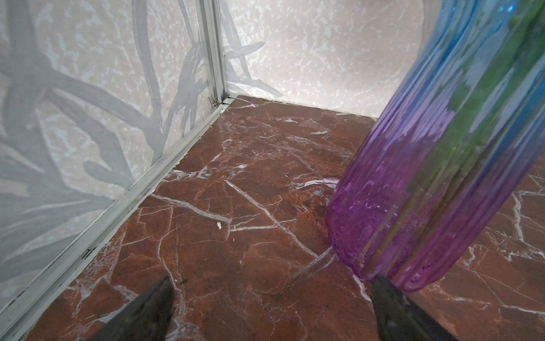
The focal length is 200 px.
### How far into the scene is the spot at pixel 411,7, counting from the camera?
31.6cm

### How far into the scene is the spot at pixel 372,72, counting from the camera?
38.3cm

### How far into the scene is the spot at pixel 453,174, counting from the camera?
10.6cm

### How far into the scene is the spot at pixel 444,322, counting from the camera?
16.3cm

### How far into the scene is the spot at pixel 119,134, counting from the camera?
28.2cm

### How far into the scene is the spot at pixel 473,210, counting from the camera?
11.7cm

